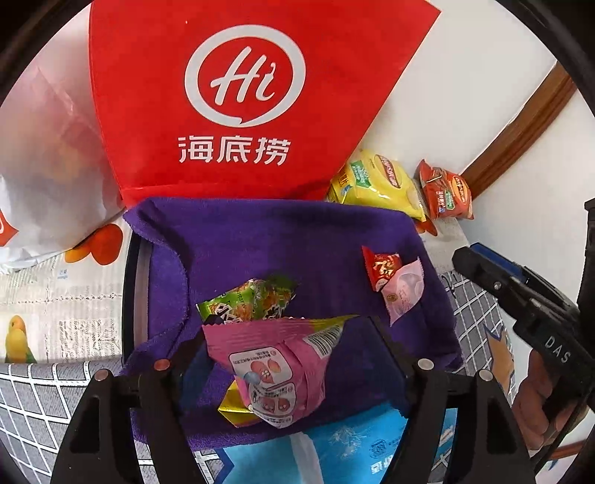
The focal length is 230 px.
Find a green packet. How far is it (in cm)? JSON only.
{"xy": [257, 299], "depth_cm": 18.2}
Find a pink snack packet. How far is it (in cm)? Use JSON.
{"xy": [277, 360], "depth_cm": 9.6}
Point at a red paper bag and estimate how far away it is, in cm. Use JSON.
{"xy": [226, 98], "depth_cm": 12.9}
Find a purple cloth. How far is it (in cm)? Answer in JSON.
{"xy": [209, 246], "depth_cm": 21.6}
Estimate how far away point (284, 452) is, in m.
0.147
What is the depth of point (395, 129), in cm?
30.8
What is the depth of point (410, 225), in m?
0.289
